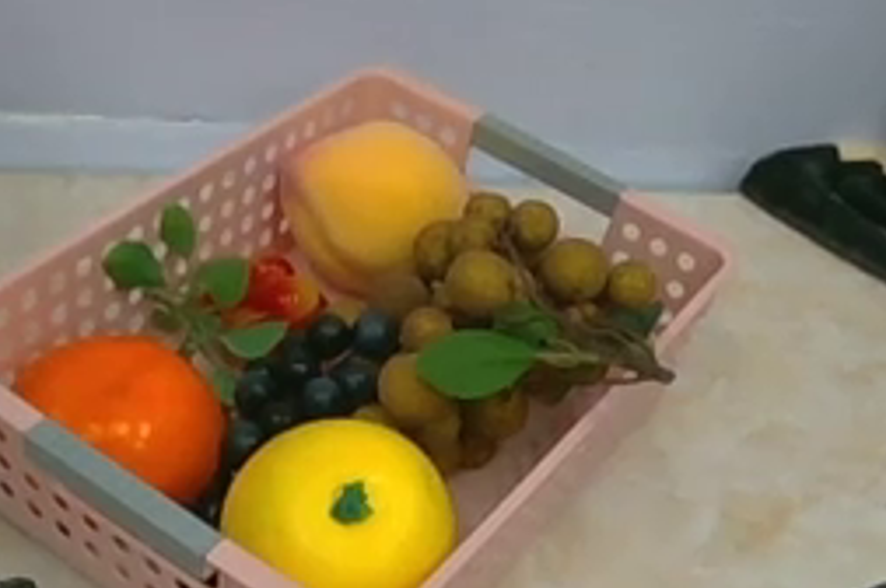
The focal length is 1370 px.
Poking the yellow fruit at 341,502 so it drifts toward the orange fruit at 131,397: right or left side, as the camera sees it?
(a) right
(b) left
a

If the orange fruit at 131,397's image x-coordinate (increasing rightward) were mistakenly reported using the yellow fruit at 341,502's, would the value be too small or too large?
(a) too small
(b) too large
b

